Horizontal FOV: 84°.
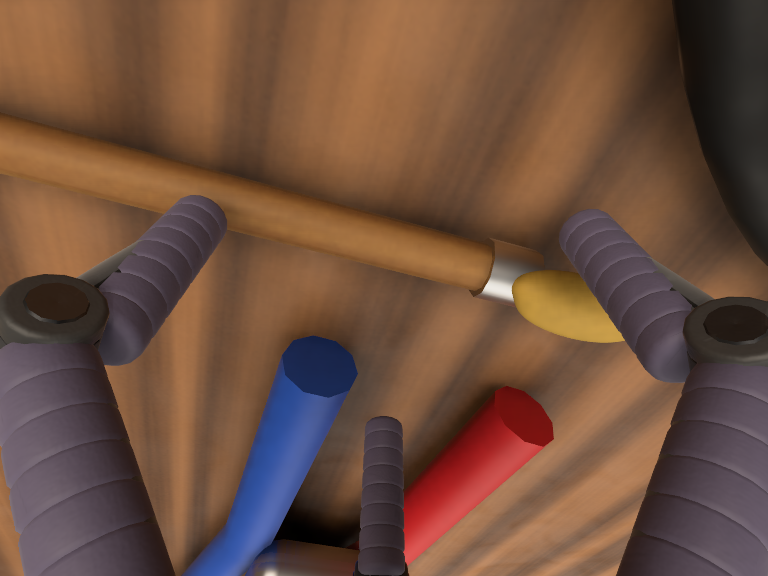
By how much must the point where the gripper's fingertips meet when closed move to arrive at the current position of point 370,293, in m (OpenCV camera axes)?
(-0.007, -0.004, 0.029)

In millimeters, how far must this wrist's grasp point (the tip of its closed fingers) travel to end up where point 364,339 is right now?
48

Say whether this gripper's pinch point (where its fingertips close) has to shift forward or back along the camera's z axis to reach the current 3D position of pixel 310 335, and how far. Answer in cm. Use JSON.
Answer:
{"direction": "forward", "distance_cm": 4.3}

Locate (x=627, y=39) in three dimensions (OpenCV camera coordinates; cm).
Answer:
(6.1, -6.2, 10.7)

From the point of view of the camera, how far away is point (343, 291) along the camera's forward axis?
0.520 ft

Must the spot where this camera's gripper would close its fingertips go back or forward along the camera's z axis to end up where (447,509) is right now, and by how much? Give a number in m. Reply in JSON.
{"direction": "forward", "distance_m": 0.073}

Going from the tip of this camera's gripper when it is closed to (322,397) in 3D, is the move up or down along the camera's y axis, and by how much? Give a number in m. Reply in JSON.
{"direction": "down", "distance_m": 0.033}

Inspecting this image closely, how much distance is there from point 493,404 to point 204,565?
22.3 centimetres

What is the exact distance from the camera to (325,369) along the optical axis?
0.531 ft

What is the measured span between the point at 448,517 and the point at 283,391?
0.367 feet

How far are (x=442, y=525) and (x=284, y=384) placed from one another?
0.393 feet

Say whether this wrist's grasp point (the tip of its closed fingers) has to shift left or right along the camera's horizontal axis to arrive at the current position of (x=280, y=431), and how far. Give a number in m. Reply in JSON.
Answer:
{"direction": "left", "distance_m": 0.043}

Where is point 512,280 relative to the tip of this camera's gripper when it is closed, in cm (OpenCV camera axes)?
(3.8, -0.8, 0.1)

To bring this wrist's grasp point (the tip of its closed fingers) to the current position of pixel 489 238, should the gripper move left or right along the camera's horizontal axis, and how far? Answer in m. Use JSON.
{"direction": "right", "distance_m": 0.032}

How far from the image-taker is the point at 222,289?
0.158m

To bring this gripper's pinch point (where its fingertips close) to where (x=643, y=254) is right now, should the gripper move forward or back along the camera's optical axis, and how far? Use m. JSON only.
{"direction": "back", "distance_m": 0.040}

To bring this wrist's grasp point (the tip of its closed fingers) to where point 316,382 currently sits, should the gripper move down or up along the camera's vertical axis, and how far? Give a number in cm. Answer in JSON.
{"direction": "down", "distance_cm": 2.9}

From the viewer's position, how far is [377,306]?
163 mm

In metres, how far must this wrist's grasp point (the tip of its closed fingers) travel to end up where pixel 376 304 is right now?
0.033

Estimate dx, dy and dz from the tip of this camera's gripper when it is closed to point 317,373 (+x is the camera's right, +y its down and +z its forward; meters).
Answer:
(-0.027, 0.026, 0.029)
